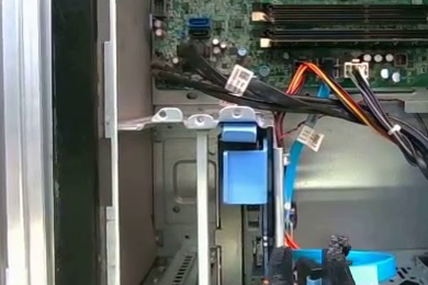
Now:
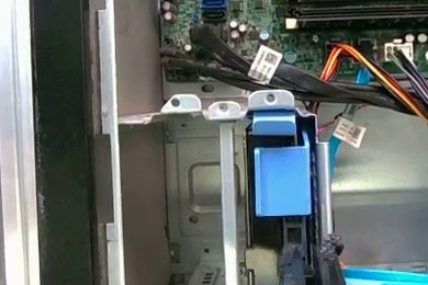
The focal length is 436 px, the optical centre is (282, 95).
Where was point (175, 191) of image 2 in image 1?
[160, 184]
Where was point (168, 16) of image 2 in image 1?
[159, 33]
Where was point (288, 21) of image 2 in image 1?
[262, 41]
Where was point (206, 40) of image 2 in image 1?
[191, 56]
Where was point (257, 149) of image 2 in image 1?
[225, 152]
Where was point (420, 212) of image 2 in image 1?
[374, 207]
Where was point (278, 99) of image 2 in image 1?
[243, 113]
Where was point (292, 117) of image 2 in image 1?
[254, 128]
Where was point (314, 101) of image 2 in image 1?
[280, 111]
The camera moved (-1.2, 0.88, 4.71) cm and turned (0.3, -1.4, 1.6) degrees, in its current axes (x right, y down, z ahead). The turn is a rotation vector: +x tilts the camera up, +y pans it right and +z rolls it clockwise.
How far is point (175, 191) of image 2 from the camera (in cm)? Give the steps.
Match in image 1: (160, 184)
Lens distortion: small
Corrected for the turn = (160, 184) rotated by (-0.3, 1.4, -1.6) degrees = (174, 189)
Shift in y = 189 − 191 = -2 px, too small to triangulate
Depth by eye ≈ 31.6 cm
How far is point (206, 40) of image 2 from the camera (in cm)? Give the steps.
Match in image 1: (191, 56)
Lens distortion: small
Corrected for the turn = (191, 56) rotated by (-0.3, 1.4, -1.6) degrees = (201, 61)
Shift in y = 61 − 40 = 21 px
Pixels from centre = 61 − 95 = -34 px
Depth = (focal length × move down − pixels from centre × move ahead) / shift = (436 × 0.88 − (-34) × 4.71) / 21 = (383.68 − (-160.14)) / 21 = 543.82 / 21 = 25.9 cm
